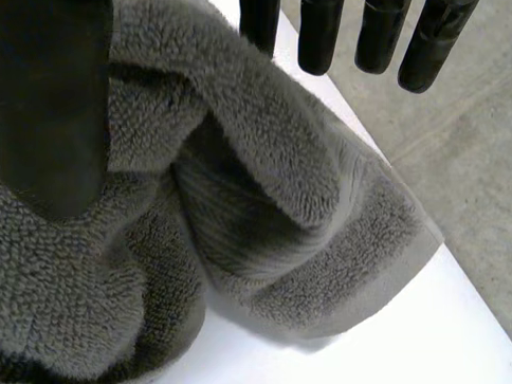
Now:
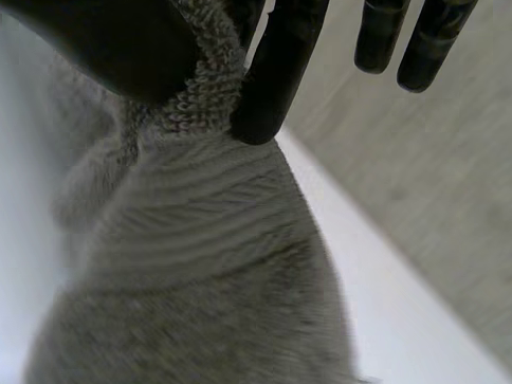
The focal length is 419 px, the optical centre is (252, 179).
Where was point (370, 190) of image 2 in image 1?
[489, 249]
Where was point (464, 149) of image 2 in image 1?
out of view
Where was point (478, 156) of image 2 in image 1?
out of view
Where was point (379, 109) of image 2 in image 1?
out of view
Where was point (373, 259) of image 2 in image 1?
[486, 345]
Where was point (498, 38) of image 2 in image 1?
out of view
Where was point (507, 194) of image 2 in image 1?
out of view
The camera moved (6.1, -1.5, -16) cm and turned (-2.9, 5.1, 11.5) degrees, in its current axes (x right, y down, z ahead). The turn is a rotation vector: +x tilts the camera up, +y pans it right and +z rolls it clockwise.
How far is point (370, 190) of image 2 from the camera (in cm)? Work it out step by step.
Match in image 1: (489, 249)
Lens distortion: small
Without the rotation = (489, 249) rotated by (2.9, -5.1, -11.5) degrees = (448, 182)
Disparity in x = 448 - 370 = 78 px
Pixels from centre = 448 - 252 = 196 px
Depth = (focal length * move right - pixels from centre * move ahead) / disparity = (419 * 6.1 - 196 * (-16)) / 78 = (2555.9 - (-3136)) / 78 = 5691.9 / 78 = 73.0 cm
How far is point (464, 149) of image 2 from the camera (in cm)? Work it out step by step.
Match in image 1: out of view, so can't triangulate
Depth by eye ≈ 63.2 cm
